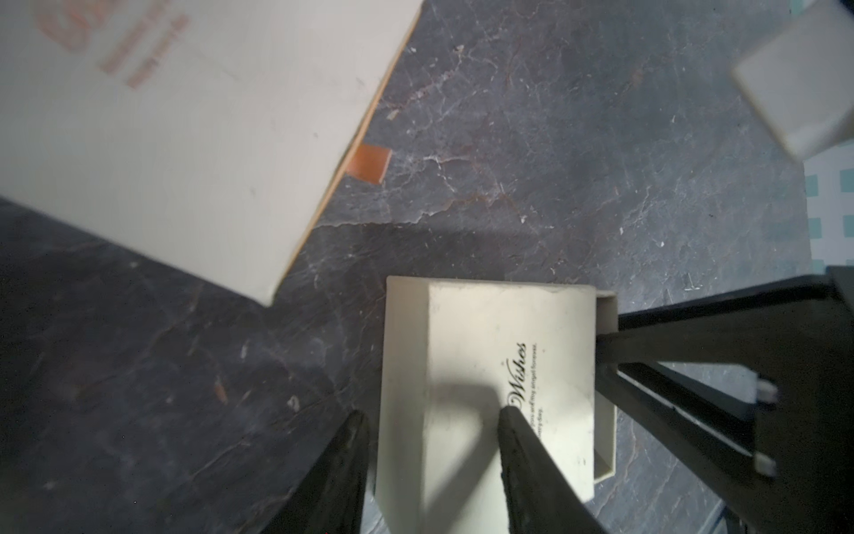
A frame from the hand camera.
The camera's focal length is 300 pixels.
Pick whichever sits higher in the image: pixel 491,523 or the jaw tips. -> the jaw tips
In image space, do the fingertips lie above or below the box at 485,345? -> below
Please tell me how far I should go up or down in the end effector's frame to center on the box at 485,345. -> up 2.3 cm
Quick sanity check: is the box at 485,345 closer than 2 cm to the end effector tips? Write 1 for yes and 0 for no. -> 0
